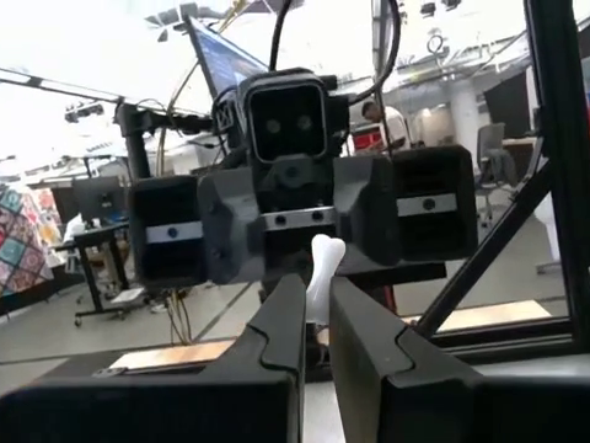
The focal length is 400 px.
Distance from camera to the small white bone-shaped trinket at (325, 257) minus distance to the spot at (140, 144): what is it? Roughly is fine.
Just about -0.9 m.
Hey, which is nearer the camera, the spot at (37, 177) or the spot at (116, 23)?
The spot at (116, 23), I think.
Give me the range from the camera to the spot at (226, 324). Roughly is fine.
The depth is 3.2 m.
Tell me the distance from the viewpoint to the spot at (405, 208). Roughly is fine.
The spot at (405, 208) sits about 0.2 m away.
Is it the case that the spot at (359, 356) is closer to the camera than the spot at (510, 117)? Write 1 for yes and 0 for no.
1
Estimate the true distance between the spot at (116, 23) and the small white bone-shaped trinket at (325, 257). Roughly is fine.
They're about 4.2 m apart.
